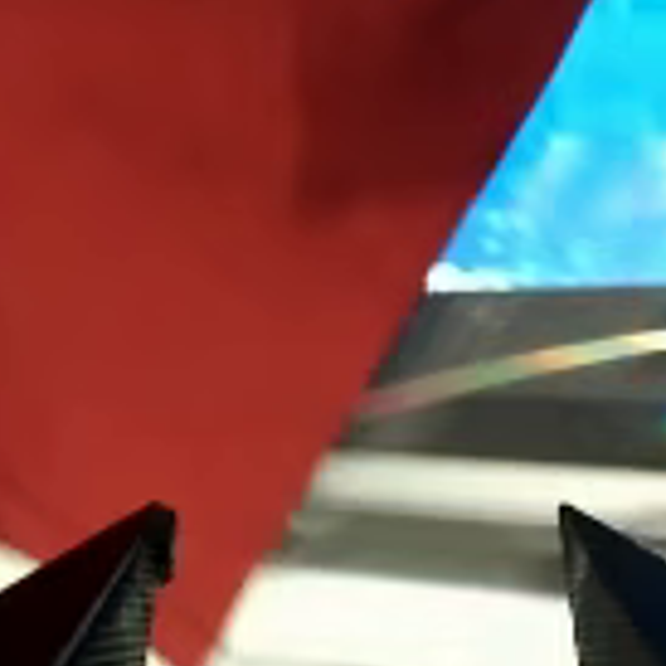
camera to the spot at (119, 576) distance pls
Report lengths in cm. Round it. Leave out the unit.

14

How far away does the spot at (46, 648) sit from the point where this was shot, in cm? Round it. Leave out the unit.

12

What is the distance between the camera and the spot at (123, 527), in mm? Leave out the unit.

155

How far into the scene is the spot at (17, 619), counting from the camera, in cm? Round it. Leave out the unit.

13

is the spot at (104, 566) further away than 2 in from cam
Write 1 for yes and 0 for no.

1

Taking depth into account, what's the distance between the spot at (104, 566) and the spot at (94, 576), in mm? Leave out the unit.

3

